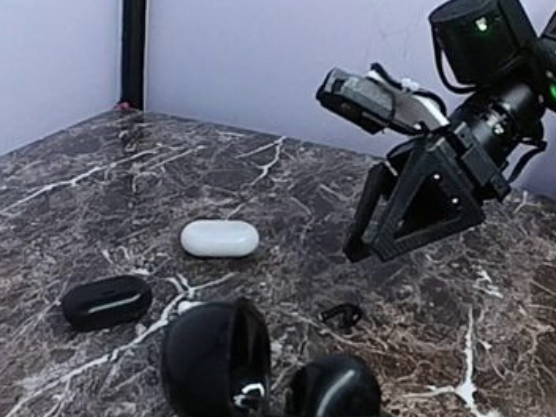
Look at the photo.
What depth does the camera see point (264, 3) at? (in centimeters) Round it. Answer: Around 79 centimeters.
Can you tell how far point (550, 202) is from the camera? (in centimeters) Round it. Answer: Around 64 centimeters.
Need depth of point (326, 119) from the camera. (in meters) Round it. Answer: Around 0.82 meters.
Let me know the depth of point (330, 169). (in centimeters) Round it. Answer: Around 67 centimeters.
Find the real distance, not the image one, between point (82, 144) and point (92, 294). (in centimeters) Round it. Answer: Around 39 centimeters.
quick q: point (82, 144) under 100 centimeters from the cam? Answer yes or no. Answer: Yes.
